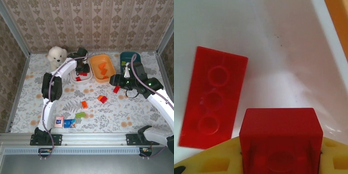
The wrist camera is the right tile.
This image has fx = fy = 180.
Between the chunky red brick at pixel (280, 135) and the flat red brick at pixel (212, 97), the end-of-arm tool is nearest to the chunky red brick.
